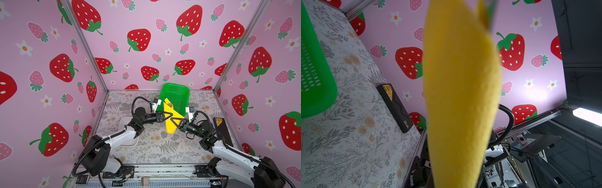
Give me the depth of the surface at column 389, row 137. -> 43.4 centimetres
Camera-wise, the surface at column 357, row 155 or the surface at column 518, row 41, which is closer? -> The surface at column 357, row 155
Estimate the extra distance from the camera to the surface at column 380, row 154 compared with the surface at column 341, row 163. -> 10.8 centimetres
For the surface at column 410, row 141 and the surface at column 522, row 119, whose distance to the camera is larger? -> The surface at column 522, row 119
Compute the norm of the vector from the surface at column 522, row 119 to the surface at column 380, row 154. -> 81.2 centimetres
